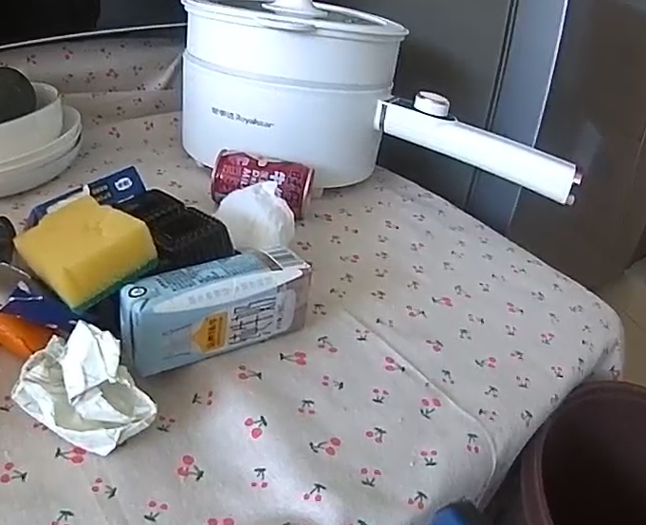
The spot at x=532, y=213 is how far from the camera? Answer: Around 0.745 m.
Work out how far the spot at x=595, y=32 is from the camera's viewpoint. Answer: Maybe 0.633 m.
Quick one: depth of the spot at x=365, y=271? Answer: Roughly 0.484 m from the viewpoint.
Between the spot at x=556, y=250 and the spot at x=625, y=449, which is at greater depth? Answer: The spot at x=556, y=250, by depth.
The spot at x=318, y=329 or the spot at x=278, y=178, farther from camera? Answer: That's the spot at x=278, y=178.
